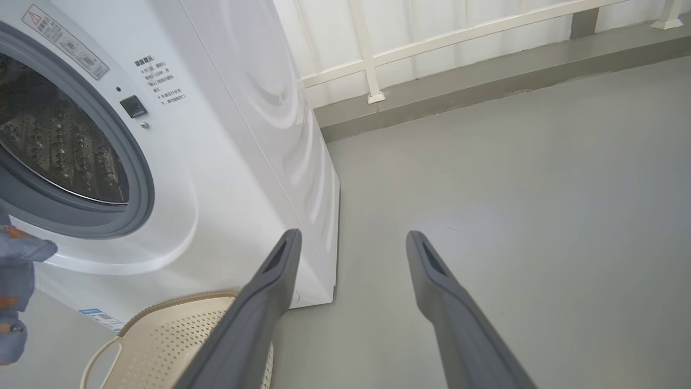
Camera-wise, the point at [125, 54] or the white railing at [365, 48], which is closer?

point at [125, 54]

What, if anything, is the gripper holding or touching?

Nothing

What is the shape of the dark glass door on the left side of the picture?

The dark glass door is round.

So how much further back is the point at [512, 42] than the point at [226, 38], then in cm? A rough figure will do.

76

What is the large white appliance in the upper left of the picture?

A washing machine

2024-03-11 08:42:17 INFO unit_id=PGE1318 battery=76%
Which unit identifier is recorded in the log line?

The recorded unit identifier is PGE1318.

